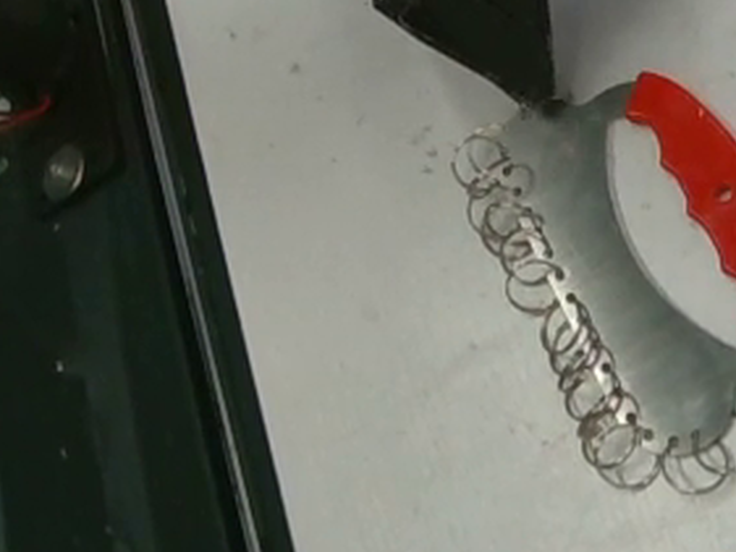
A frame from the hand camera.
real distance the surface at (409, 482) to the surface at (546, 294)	9 centimetres.
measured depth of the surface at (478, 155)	42 centimetres.
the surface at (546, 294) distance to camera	40 centimetres.
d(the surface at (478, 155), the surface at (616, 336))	10 centimetres.
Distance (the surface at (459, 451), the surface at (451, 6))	17 centimetres.
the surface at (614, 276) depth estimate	38 centimetres.
